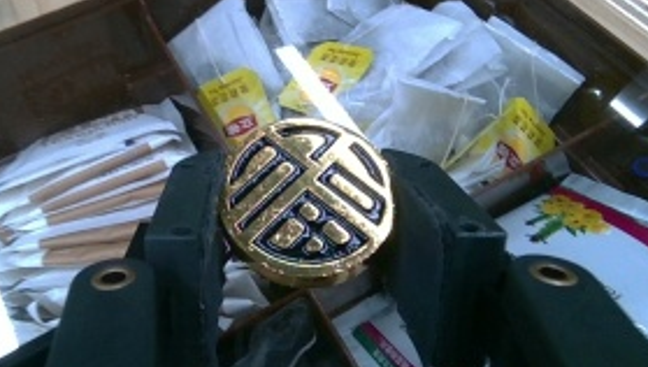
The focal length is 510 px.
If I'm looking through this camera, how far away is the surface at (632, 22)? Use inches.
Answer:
10.5
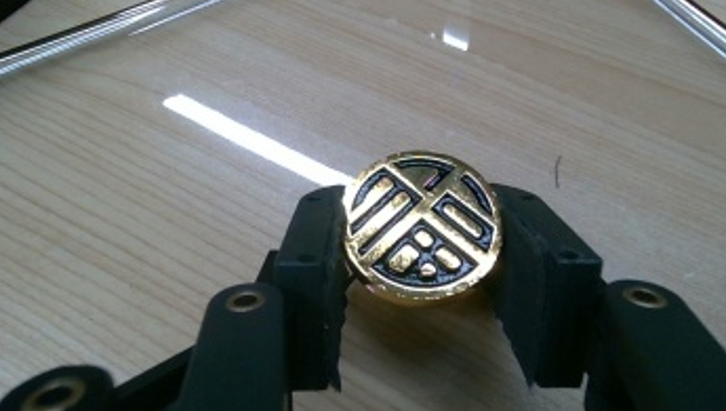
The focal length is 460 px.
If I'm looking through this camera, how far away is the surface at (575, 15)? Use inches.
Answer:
6.0
